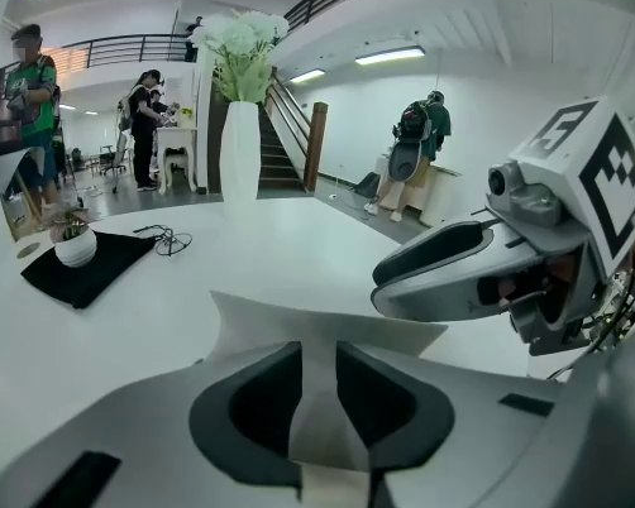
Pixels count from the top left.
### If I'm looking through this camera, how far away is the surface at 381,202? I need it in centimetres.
248.8

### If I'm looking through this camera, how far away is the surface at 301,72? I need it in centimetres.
313.3

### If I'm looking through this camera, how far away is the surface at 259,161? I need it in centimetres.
32.5

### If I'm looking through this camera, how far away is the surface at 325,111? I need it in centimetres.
222.3

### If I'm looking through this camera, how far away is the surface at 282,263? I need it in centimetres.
25.5

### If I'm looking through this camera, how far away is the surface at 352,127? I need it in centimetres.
315.3

